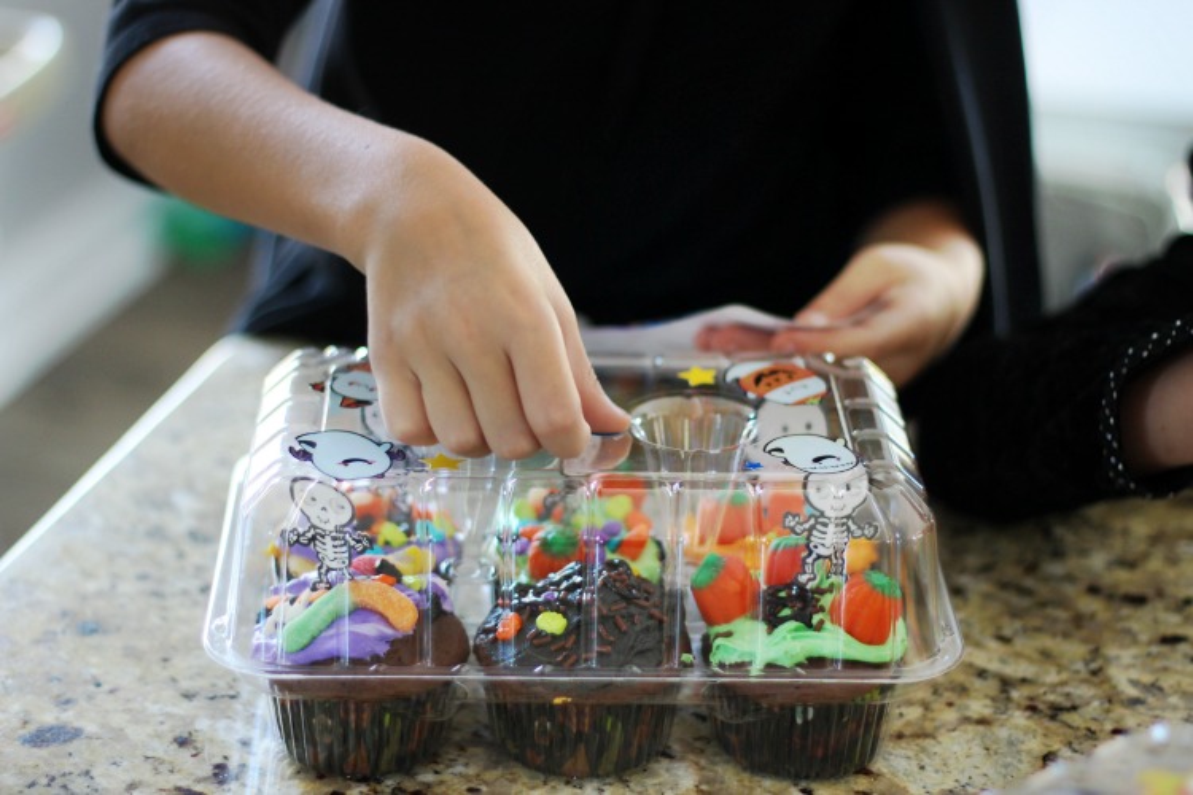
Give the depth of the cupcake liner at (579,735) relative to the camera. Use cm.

approximately 58.0 cm

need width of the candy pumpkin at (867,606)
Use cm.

approximately 2.0 cm

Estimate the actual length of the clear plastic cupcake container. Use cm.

approximately 21.8 cm

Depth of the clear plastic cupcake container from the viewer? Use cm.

approximately 58.9 cm

